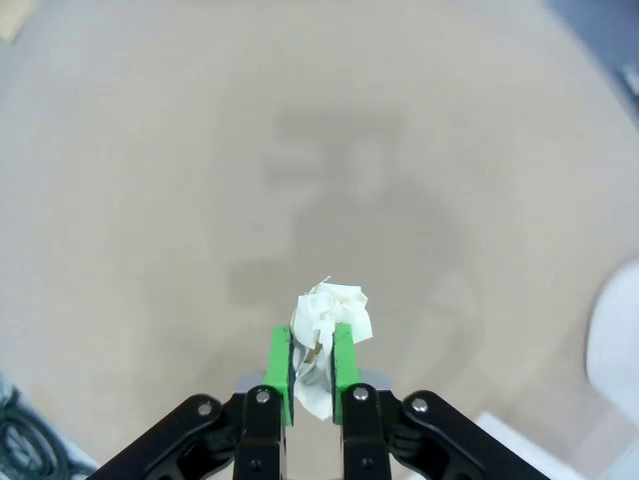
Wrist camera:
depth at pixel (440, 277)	10 inches
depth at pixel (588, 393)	11 inches
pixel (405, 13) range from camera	8 inches
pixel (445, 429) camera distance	3 inches
